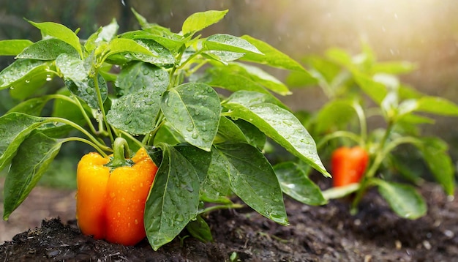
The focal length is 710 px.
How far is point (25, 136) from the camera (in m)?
0.748
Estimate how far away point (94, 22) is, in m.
1.405
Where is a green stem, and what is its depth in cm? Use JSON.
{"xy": [372, 168], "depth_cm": 118.8}
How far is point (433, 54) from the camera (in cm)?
155.4
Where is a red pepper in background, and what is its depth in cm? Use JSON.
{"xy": [348, 165], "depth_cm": 121.2}
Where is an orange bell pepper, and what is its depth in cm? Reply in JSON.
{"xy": [113, 197], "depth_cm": 74.1}
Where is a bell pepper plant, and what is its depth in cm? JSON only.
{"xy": [382, 141], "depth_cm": 118.4}
